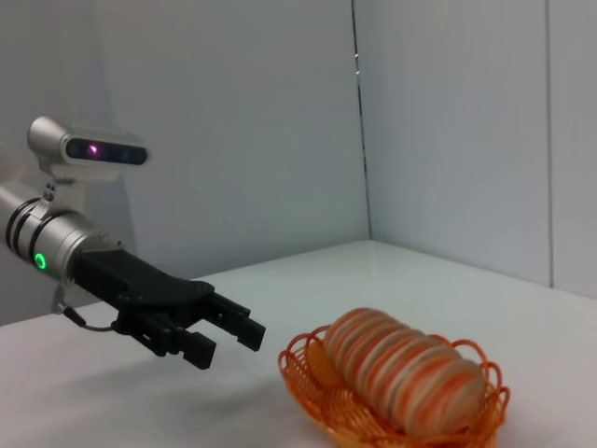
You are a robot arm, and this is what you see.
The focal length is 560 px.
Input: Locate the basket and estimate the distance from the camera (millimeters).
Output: (317, 397), 426 millimetres
